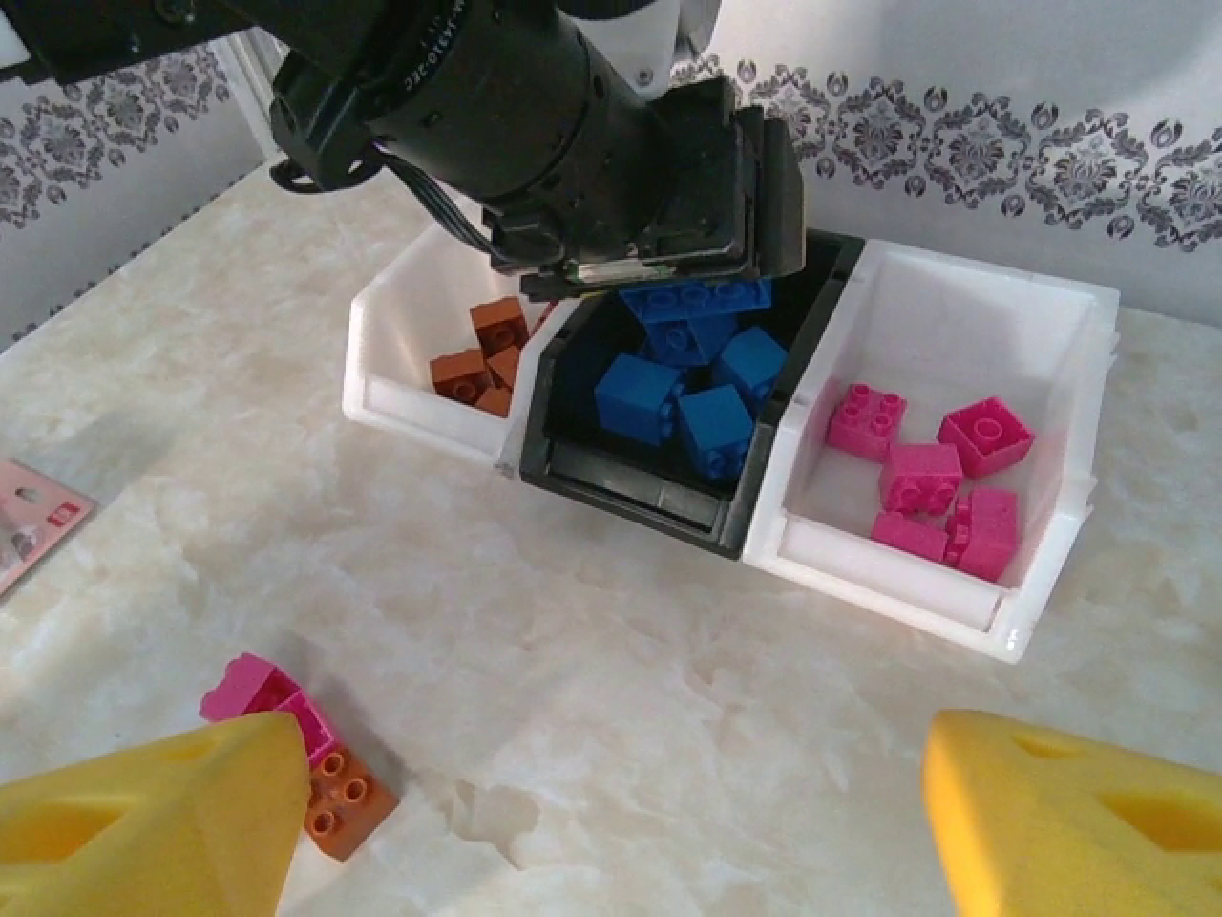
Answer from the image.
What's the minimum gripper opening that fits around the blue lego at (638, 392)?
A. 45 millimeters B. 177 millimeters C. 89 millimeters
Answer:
A. 45 millimeters
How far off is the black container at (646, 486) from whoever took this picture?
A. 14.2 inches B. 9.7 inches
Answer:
A. 14.2 inches
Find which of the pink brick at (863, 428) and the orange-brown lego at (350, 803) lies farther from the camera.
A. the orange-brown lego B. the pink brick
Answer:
B. the pink brick
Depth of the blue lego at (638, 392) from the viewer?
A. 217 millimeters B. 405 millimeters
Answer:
B. 405 millimeters
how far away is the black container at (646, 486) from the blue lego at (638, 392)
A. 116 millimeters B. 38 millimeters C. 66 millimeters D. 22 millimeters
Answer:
C. 66 millimeters
